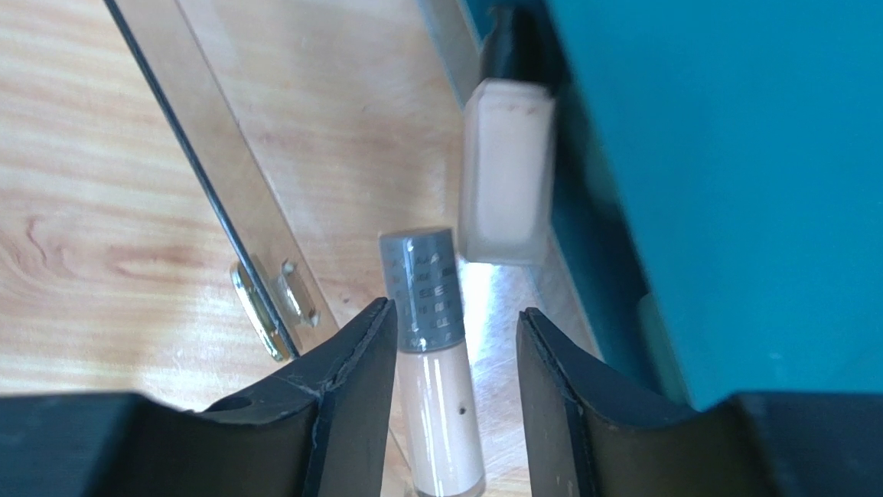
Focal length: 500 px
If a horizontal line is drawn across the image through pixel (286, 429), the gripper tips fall above it.
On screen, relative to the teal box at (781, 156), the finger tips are lower.
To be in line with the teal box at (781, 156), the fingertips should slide 0.107 metres to the right.
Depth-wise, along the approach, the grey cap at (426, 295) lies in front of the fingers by 0.024 metres.
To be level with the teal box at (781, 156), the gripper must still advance 0.047 metres.
